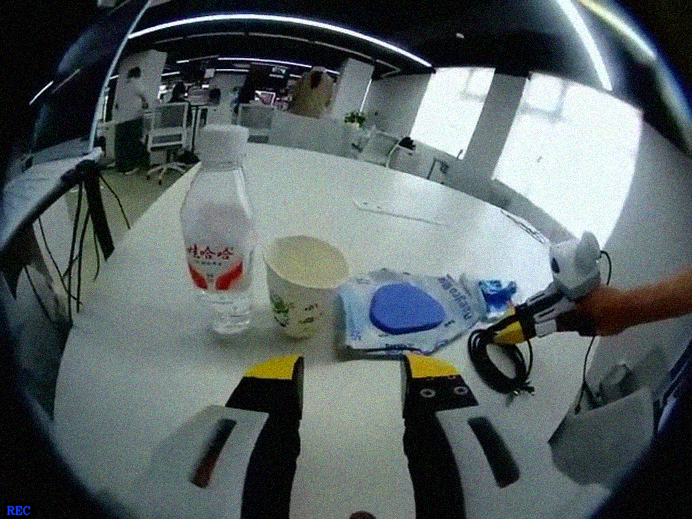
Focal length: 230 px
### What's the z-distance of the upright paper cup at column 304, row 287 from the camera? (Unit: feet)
~0.5ft

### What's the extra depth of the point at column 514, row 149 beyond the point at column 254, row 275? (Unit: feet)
~6.3ft

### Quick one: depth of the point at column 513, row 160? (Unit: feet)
~7.3ft

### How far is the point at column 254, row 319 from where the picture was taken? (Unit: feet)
~0.7ft

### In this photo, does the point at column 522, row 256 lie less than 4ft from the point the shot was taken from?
Yes

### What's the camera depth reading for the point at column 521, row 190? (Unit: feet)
~7.2ft

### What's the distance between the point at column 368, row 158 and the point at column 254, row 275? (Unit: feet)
~8.4ft

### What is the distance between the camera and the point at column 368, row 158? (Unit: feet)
~8.2ft

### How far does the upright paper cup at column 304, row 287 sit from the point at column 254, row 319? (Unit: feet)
~0.3ft

